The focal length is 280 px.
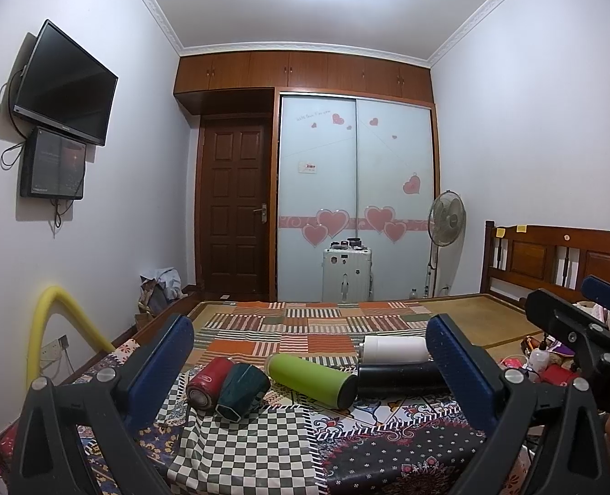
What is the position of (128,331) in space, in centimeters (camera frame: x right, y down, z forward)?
(-123.0, 59.9, 160.4)

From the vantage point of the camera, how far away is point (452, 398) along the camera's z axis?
0.393 m

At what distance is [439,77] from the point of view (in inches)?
82.89

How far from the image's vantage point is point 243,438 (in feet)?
1.072

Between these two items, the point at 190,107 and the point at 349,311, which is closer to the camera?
the point at 349,311

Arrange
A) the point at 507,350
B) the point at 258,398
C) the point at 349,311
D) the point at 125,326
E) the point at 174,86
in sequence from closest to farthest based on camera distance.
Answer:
the point at 258,398
the point at 507,350
the point at 349,311
the point at 125,326
the point at 174,86

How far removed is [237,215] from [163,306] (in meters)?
1.360

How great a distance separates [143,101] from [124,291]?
1405mm

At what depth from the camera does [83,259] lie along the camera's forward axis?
1.173 meters

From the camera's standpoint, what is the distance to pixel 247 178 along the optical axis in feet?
9.507

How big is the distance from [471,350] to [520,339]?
4.145 ft

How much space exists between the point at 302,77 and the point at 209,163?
4.496 ft

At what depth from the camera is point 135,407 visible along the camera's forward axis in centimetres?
6.5

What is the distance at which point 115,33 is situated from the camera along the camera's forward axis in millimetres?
1032

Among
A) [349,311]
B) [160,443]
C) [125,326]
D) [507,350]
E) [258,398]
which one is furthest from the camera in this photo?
[125,326]

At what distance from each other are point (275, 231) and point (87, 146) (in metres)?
1.626

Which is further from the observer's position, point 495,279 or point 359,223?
point 359,223

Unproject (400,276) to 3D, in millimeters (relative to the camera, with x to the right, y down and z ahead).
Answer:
(874, 274, 2463)

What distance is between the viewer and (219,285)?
9.812 feet

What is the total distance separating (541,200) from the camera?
1.132 meters

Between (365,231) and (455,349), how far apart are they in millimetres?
2385

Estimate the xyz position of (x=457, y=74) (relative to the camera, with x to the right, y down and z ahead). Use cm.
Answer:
(131.4, -147.4, 179.4)

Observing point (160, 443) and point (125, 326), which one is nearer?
point (160, 443)
